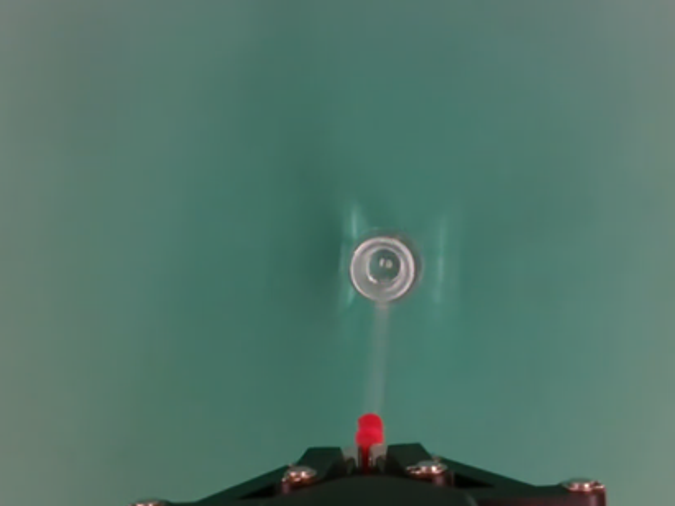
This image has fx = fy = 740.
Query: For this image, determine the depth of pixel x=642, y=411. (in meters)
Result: around 0.482 meters
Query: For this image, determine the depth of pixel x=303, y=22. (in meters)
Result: around 0.495 meters
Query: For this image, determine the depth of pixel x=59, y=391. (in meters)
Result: around 0.524 meters
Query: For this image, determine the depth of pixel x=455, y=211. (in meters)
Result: around 0.490 meters
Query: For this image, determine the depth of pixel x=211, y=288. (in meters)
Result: around 0.509 meters
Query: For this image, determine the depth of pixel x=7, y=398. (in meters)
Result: around 0.528 meters
